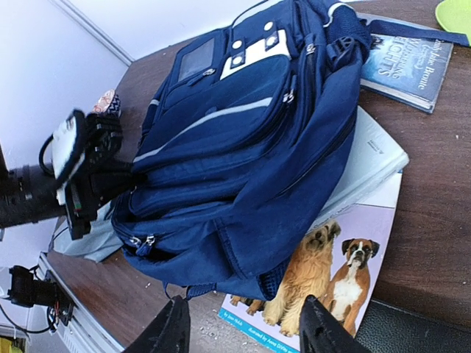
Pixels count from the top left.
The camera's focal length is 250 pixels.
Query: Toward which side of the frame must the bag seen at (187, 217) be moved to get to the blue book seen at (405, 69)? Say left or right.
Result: Right.
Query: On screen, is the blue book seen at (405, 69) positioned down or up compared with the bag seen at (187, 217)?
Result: Up.
